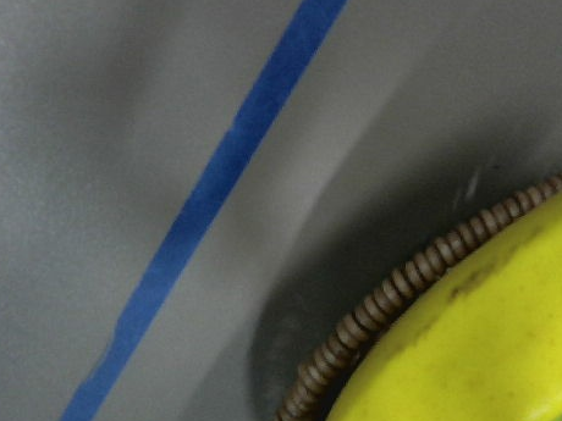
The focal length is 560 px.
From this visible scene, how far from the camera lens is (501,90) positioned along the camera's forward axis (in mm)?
165

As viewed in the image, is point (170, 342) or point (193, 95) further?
point (170, 342)

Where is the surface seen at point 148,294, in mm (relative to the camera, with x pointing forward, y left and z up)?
(171, 39, -25)

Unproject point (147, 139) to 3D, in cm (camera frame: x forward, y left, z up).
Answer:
(14.5, 3.3, 1.8)

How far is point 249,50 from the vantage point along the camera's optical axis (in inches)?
5.47

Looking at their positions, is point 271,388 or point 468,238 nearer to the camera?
point 468,238

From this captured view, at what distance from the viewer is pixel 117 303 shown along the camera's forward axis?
17.0 centimetres

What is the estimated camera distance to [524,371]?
97 millimetres

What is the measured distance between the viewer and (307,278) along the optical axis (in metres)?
0.185

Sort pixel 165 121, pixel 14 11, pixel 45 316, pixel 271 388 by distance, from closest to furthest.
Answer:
pixel 14 11 < pixel 165 121 < pixel 45 316 < pixel 271 388

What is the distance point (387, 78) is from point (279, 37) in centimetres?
3.3

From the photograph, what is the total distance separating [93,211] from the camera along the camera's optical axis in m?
0.152

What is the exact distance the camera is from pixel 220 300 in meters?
0.180

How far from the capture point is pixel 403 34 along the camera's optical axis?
0.484 ft

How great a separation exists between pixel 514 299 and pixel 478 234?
3.9cm

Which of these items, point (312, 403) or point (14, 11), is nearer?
point (14, 11)

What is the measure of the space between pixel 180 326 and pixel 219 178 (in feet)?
0.177

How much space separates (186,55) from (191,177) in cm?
3.3

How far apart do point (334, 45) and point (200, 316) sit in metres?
0.093

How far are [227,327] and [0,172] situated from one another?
8.3 centimetres

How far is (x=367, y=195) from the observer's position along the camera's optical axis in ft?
0.567

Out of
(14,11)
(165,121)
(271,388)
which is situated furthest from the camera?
(271,388)

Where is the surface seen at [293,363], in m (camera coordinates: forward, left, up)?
(0.205, -0.005, -0.056)
